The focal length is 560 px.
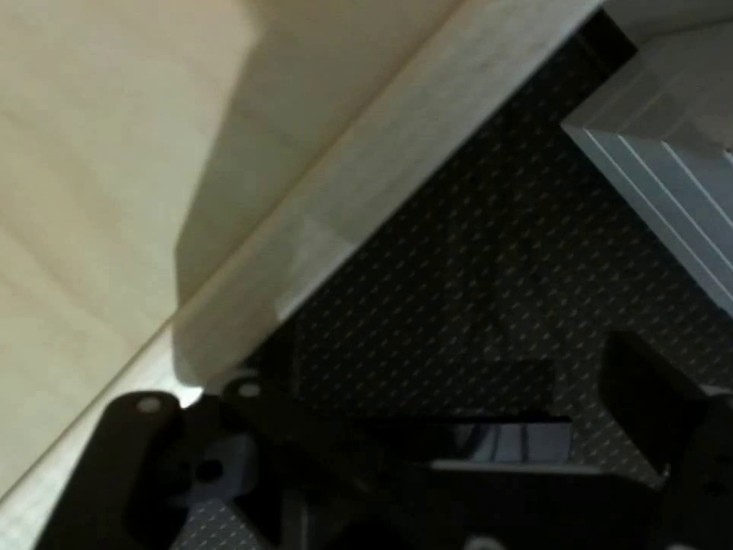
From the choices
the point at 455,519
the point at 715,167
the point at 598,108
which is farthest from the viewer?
the point at 598,108

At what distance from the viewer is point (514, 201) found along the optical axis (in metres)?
0.78

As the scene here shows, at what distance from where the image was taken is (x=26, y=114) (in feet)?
0.39

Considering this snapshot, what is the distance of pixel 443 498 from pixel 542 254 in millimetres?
773

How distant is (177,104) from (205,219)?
1.02 inches

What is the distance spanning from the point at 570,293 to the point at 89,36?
806 millimetres

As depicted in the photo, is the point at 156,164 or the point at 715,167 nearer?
the point at 156,164

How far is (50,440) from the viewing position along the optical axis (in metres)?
0.14

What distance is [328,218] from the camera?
0.428 ft

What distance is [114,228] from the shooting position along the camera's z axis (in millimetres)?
128

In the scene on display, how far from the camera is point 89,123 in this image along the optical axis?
0.12m

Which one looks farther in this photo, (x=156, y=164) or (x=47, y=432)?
(x=47, y=432)

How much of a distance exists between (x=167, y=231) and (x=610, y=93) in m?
0.60

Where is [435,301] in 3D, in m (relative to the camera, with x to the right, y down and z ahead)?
(0.102, 0.039, 0.832)

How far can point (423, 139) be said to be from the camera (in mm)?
126

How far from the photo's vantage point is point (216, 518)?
1.01 meters

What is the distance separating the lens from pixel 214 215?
12.9 cm

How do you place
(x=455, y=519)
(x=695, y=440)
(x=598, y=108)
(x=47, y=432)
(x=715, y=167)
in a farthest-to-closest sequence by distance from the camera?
(x=598, y=108)
(x=715, y=167)
(x=47, y=432)
(x=695, y=440)
(x=455, y=519)

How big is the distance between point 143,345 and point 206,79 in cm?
6.6

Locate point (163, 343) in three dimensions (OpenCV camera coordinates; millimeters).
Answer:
(-51, 17, 138)

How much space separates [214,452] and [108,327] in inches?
1.83

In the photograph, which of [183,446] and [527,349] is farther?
[527,349]

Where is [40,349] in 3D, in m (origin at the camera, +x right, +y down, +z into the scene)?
(-0.081, 0.018, 0.137)
